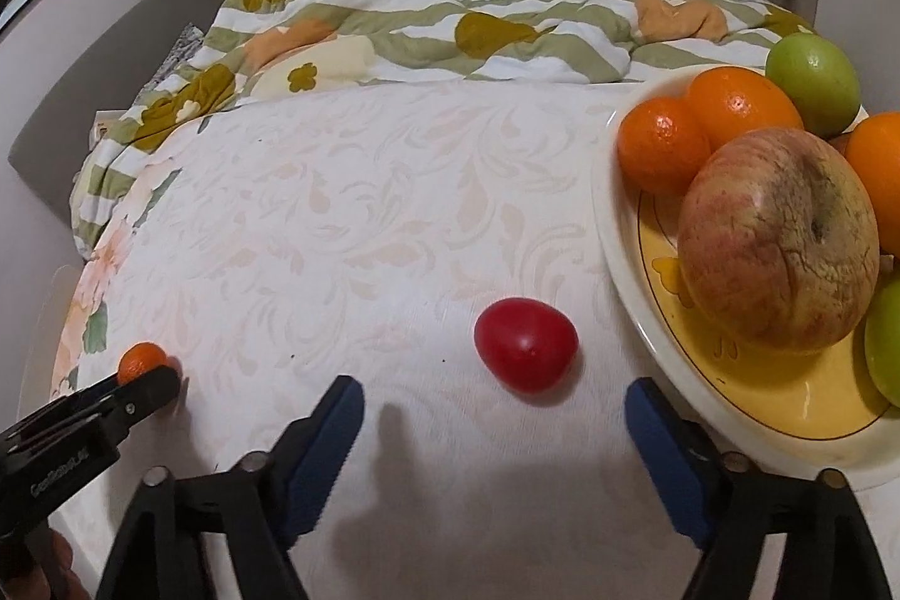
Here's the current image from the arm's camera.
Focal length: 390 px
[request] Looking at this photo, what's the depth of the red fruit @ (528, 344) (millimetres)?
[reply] The depth is 114 millimetres.
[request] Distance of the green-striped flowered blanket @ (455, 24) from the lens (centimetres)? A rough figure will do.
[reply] 54 centimetres or so.
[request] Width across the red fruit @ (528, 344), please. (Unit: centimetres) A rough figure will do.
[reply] Probably around 3 centimetres.
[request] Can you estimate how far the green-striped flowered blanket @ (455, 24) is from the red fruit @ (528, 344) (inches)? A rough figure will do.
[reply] It's about 25 inches.
